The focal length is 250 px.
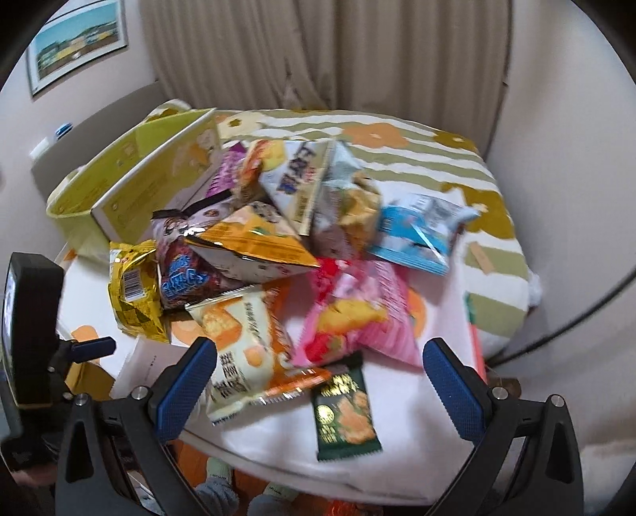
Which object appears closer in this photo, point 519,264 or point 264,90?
point 519,264

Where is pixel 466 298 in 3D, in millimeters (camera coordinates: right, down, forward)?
(125, 22, 177)

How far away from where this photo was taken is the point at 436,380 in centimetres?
9.9

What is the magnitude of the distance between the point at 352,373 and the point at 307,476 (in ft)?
0.312

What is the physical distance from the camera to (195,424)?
6.33 inches

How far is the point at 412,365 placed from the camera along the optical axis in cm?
19.3

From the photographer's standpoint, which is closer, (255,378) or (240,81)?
(255,378)

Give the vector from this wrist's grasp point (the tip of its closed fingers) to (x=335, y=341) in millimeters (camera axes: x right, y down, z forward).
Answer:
(11, 12, 35)

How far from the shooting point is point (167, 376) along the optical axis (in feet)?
0.257

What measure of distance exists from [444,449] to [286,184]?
255mm

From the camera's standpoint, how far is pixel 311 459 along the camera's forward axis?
0.148 m

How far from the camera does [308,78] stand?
943 millimetres

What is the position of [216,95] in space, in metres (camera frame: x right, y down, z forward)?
(-0.626, -1.094, 1.118)

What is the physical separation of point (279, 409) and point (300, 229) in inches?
6.10

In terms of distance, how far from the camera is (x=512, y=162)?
694 millimetres

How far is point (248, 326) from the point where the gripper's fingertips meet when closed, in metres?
0.063

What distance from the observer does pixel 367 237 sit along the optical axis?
8.86 inches

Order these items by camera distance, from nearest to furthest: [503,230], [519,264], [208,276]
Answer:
[208,276] → [519,264] → [503,230]

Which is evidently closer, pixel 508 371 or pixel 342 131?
pixel 508 371

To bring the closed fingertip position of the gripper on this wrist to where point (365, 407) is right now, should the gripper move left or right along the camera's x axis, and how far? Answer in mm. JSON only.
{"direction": "right", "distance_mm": 37}

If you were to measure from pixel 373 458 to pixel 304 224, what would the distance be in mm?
205

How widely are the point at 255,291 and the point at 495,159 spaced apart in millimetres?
1243

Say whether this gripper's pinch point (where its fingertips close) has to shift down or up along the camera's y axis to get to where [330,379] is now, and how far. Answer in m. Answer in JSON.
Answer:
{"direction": "down", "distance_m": 0.052}

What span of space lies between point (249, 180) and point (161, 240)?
106 mm

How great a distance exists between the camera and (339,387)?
183 mm

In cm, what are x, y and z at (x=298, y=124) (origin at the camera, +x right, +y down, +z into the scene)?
(-8.6, -65.8, 94.8)

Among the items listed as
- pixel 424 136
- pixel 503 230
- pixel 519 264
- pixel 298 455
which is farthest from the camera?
pixel 424 136
